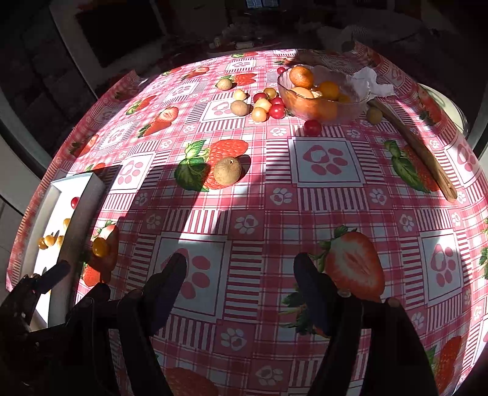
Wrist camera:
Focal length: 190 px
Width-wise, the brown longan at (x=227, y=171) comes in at 2.7 centimeters.
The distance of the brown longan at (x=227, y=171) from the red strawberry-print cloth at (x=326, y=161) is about 10.1 centimeters.
